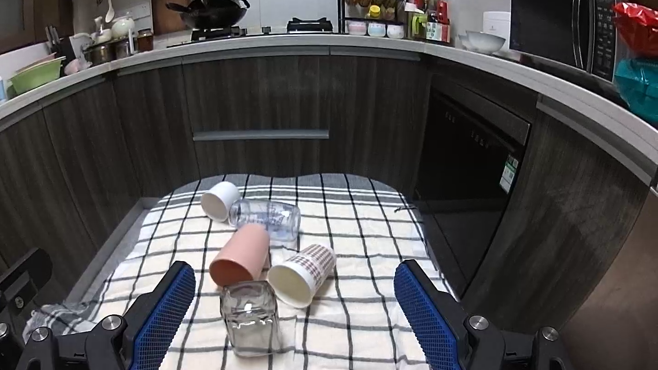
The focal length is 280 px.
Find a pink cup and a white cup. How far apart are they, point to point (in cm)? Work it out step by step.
Pink cup: at (240, 255), depth ≈ 39.6 cm
White cup: at (220, 200), depth ≈ 54.9 cm
Difference across the image ≈ 10.0 cm
Depth difference = 54.9 - 39.6 = 15.3 cm
Total distance = √(difference across the image² + depth difference²) = √(10.0² + 15.3²) = 18.3 cm
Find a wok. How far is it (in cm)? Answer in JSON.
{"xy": [212, 7], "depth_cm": 104.4}
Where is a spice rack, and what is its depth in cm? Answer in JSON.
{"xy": [375, 5], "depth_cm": 121.7}
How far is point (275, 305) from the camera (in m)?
0.30
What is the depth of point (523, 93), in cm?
45.1
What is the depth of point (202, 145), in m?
1.23
